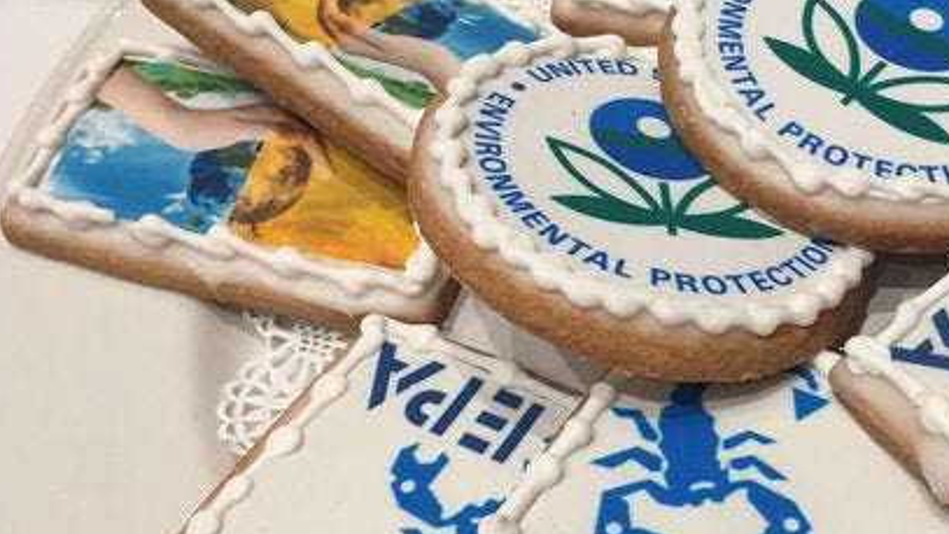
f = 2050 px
**Checking: how far is the round sugar cookie @ (614, 220) from my camera right now?
A: 224 mm B: 801 mm C: 523 mm D: 342 mm**
D

